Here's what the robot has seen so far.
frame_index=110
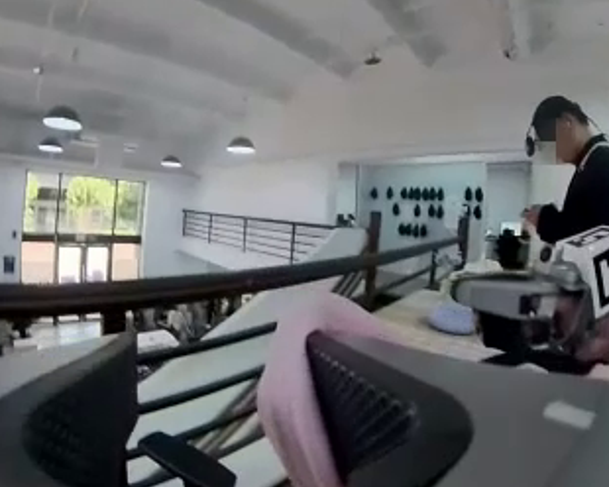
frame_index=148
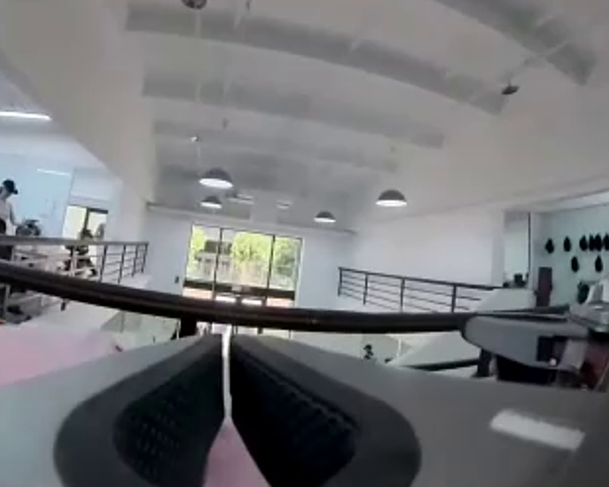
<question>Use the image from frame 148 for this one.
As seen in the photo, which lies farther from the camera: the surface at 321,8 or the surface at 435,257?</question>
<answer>The surface at 435,257</answer>
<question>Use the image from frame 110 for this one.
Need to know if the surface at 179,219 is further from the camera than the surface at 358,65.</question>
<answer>Yes</answer>
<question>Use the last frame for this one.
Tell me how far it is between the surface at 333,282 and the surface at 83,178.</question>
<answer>19.2 feet</answer>
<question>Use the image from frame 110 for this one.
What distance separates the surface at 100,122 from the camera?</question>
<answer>17.2 feet</answer>
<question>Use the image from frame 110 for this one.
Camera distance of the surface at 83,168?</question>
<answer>18.3 feet</answer>
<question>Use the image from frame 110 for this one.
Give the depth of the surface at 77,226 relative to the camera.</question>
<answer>19.3 feet</answer>
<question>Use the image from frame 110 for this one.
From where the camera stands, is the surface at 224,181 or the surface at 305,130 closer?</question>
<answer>The surface at 305,130</answer>
